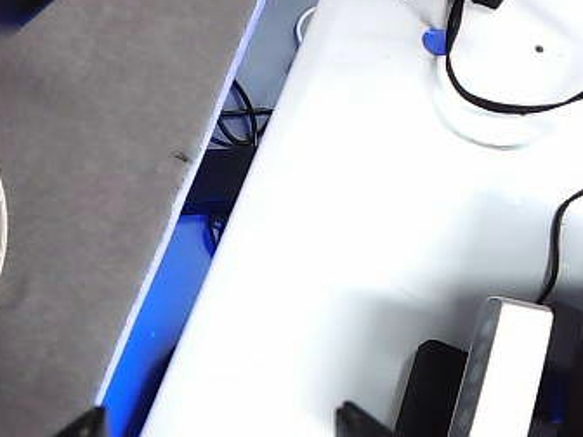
Looking through the camera, the white desk at [347, 290] is about 45.1 centimetres away.
The z-distance from the camera to the point at [465, 4] is 54.4 centimetres.
The white desk at [347, 290] and the point at [302, 271] are 2.8 centimetres apart.
The range from the camera to the point at [302, 271] is 44.8 centimetres.
Looking through the camera, the point at [337, 143] is about 48.6 centimetres away.
From the look of it, the point at [276, 352] is 42.6 centimetres from the camera.
The 3D distance between the point at [465, 4] and the point at [337, 143] comes to 14.1 centimetres.
The estimated depth of the point at [153, 4] from the camera is 47.9 centimetres.
